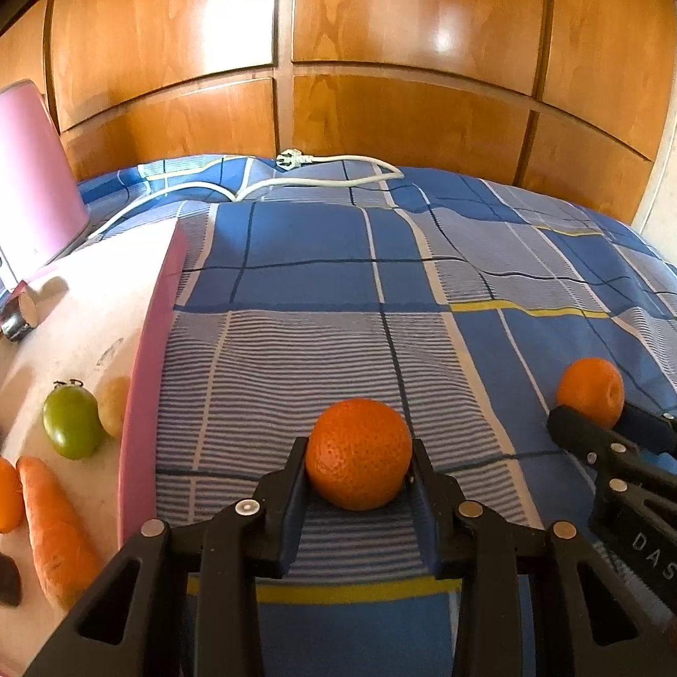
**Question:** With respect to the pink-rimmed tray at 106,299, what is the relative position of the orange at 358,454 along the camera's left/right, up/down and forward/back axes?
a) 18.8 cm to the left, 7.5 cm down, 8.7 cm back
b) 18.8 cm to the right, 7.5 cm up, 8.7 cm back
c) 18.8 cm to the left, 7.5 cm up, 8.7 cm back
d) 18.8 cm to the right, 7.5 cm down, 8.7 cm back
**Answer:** d)

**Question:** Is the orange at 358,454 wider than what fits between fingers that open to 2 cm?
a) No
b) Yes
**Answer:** b)

